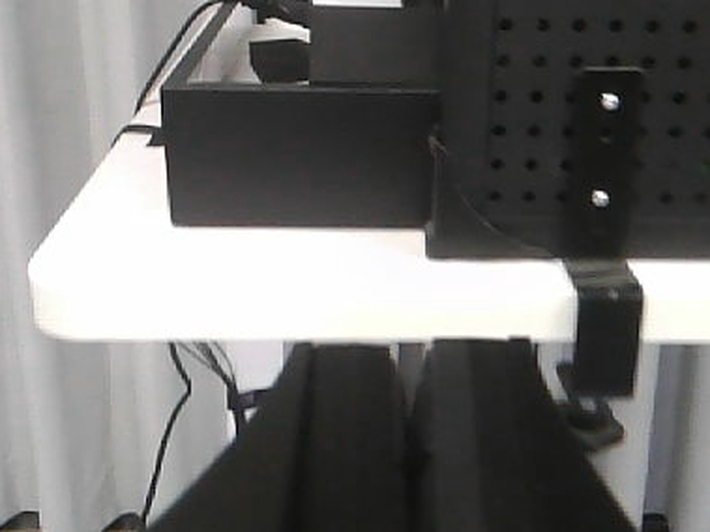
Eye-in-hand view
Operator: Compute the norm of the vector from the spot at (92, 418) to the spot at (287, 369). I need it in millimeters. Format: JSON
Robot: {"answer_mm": 1351}
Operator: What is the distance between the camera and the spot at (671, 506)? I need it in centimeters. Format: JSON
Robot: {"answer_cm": 142.9}
